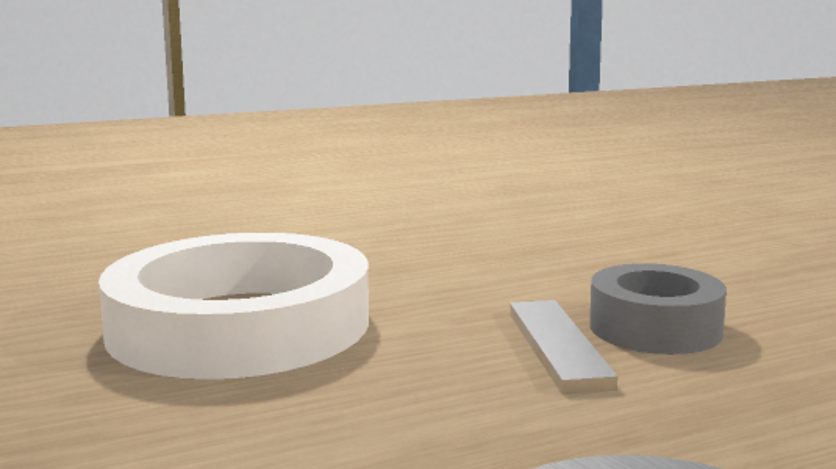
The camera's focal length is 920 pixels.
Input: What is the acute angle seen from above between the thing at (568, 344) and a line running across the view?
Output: roughly 82°
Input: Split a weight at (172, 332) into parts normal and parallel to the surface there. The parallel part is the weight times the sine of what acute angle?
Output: roughly 90°
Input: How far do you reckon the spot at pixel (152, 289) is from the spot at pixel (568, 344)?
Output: roughly 17.0 cm
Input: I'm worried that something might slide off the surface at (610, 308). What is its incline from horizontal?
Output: roughly 90°
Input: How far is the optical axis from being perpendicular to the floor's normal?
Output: roughly 16°
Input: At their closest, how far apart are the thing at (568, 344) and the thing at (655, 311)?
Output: roughly 0.9 cm
